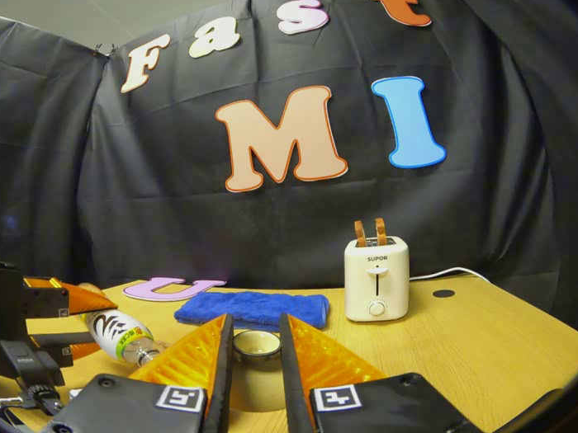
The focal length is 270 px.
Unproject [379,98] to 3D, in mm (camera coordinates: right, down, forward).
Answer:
(279, -391, 687)

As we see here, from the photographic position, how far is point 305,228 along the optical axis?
2.480ft

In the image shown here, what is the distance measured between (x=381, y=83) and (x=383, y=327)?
0.740 meters

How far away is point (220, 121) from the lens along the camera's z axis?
811 millimetres

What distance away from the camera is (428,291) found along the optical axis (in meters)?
0.561

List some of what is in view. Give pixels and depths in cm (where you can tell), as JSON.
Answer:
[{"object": "cream toaster", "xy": [376, 280], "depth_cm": 44.7}, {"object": "folded blue towel", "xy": [253, 308], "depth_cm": 51.2}, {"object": "wooden table", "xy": [473, 351]}, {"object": "cream teacup lid", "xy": [256, 346]}]

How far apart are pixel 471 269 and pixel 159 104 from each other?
127.3cm

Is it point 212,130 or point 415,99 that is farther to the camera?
point 212,130

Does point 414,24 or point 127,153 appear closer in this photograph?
point 414,24

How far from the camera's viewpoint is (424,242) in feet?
2.126

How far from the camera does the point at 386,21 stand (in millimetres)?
688

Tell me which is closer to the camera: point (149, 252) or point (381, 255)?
point (381, 255)

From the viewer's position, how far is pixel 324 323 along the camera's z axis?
0.458 metres

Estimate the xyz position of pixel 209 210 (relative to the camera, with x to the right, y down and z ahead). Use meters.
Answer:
(-0.255, -0.019, 0.822)

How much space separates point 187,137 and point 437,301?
92.5 cm

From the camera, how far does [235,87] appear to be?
31.99 inches

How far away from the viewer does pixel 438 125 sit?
0.629 metres

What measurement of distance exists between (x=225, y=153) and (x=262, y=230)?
0.983 ft
